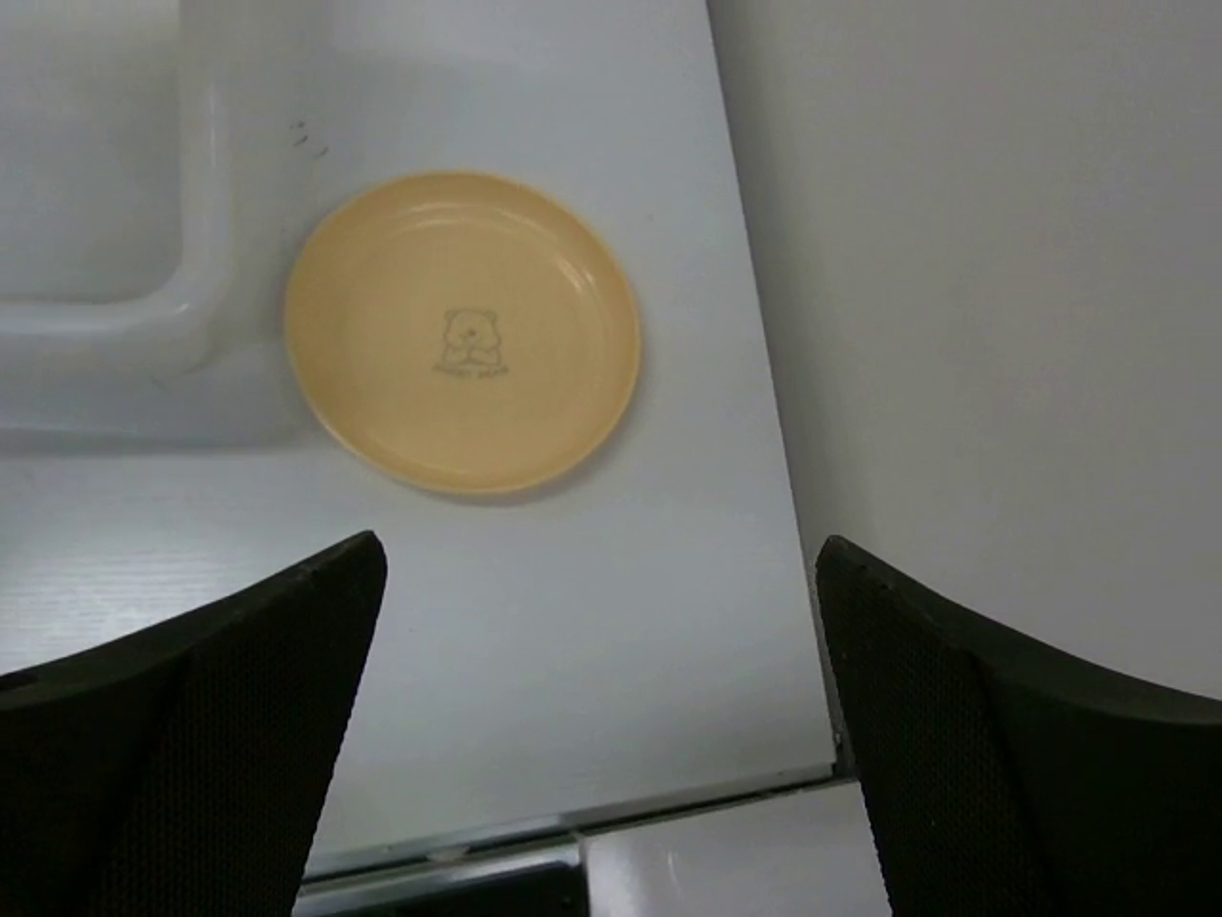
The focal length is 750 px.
I'd like to know the width of the tan plate located at <464, 325>. Answer in cm.
It's about 20.2 cm across.
